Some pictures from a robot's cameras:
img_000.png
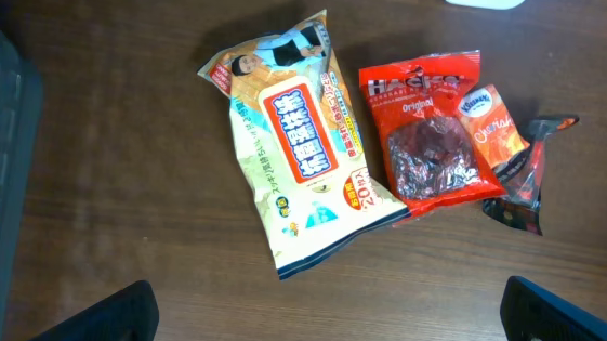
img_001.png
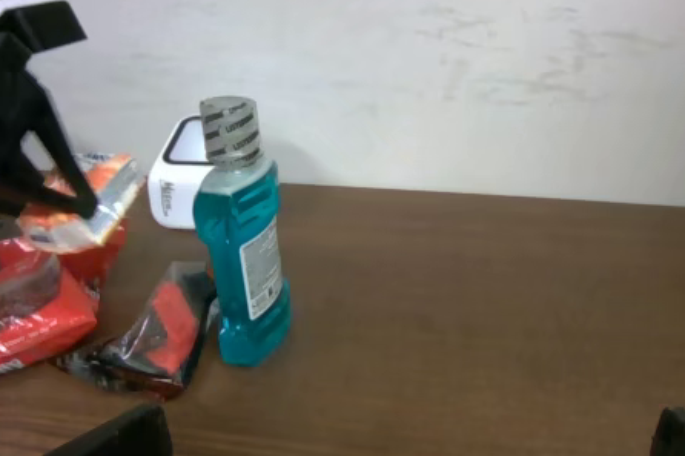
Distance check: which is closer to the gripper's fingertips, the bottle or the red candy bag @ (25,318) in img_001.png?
The bottle
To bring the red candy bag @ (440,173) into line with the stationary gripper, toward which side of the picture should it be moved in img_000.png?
Left
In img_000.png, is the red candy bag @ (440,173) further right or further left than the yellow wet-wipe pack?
Right
